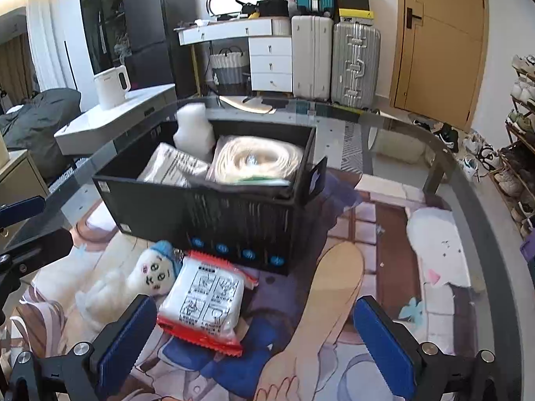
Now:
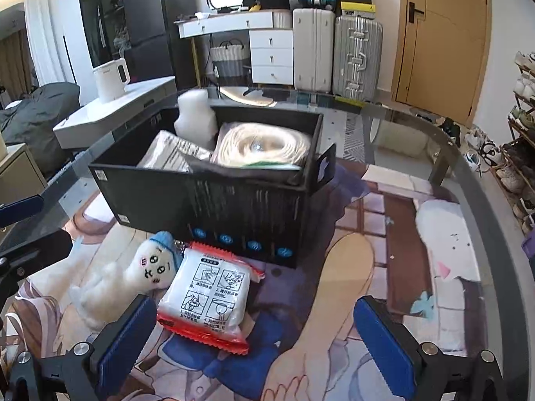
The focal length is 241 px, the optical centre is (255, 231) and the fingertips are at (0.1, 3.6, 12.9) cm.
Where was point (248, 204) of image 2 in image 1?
[242, 218]
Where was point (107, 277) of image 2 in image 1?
[110, 283]
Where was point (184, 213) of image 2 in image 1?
[183, 222]
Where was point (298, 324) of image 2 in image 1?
[290, 328]
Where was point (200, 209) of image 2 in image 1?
[198, 221]
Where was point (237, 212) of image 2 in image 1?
[232, 226]
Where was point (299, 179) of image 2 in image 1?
[290, 193]
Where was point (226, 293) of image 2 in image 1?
[222, 299]
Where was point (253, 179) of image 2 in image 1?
[247, 194]
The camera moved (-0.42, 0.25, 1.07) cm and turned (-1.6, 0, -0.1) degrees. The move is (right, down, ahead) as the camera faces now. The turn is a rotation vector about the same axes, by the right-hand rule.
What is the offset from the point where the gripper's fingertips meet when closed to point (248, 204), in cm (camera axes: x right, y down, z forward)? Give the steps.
In image 1: (242, 218)
Lens distortion: small
With the camera's turn undone = (242, 218) rotated by (1.6, 0, 0.1) degrees = (242, 211)
Disparity in y = 211 - 204 = 7 px, too small to triangulate
Estimated depth: about 13.8 cm
Right of the camera = (x - centre x) * depth / focal length = (248 - 255) * 13.8 / 241 = -0.4 cm
Down from the camera = (y - centre y) * depth / focal length = (204 - 231) * 13.8 / 241 = -1.5 cm
Offset = (right, down, depth) - fingertips = (-0.4, -1.5, 13.8) - (0.1, 3.6, 12.9) = (-0.5, -5.1, 0.9) cm
If I closed now, would that point be between the fingertips? no
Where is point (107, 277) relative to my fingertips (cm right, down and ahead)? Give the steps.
In image 1: (110, 283)
Lens distortion: too large to triangulate
Estimated depth: about 13.5 cm
Right of the camera: about -9.8 cm
Down from the camera: about 3.0 cm
Offset = (right, down, depth) - fingertips = (-9.8, 3.0, 13.5) - (0.1, 3.6, 12.9) = (-9.9, -0.6, 0.6) cm
If I closed now, would that point be between the fingertips? no
